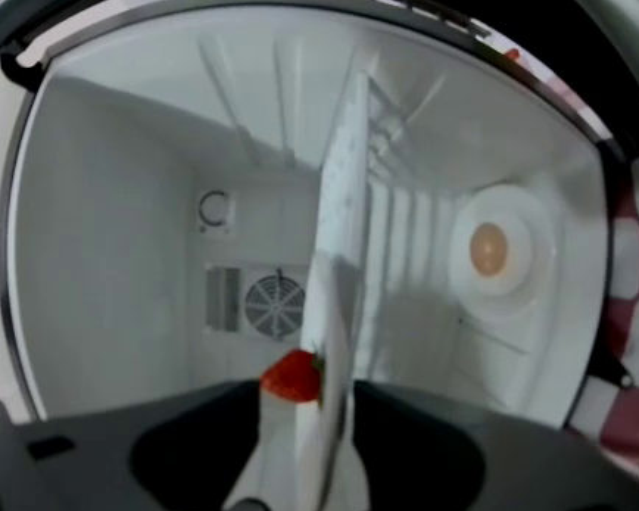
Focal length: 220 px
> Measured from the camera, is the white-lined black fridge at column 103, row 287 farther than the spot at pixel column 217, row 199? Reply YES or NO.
NO
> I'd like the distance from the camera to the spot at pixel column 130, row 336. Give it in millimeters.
156 mm
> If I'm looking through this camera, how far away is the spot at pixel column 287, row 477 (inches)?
6.8 in
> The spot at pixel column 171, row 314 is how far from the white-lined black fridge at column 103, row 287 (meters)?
0.113 m
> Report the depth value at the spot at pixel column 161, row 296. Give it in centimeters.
21.1 cm
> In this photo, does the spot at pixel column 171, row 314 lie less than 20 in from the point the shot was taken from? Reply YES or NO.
YES
